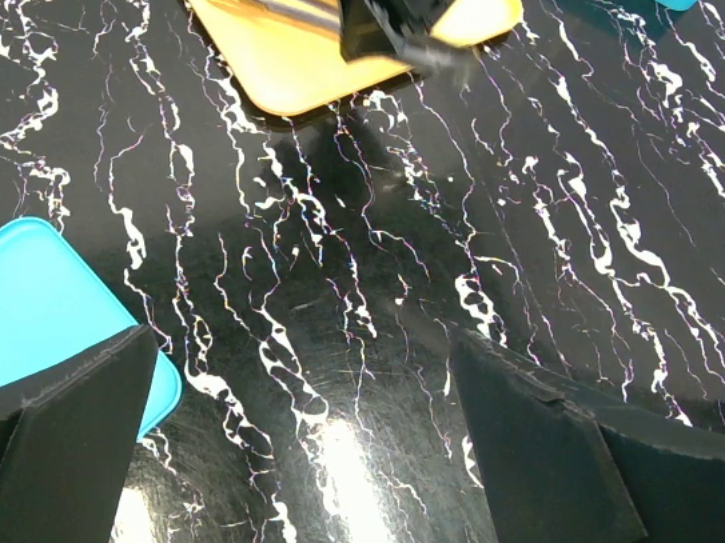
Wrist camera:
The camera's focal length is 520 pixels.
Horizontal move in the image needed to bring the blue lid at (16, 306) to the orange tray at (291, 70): right.
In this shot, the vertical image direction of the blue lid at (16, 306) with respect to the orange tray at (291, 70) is down.
